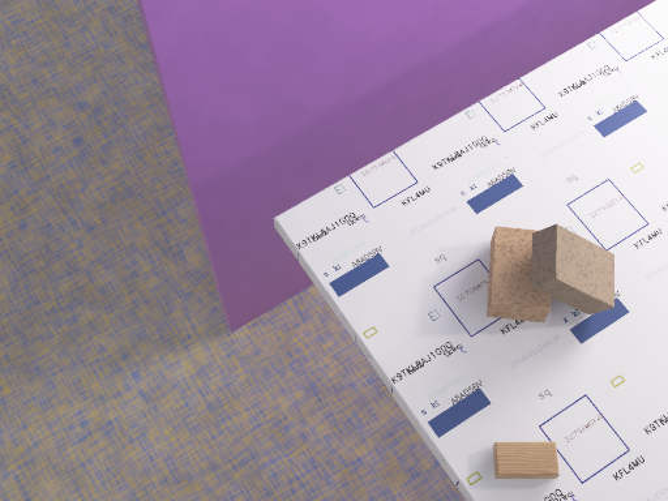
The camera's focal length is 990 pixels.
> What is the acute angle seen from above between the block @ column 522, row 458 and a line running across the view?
0 deg
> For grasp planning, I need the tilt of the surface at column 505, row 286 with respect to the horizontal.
0 deg
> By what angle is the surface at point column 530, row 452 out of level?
0 deg
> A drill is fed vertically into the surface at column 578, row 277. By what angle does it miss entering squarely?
38 deg
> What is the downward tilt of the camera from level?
64 deg
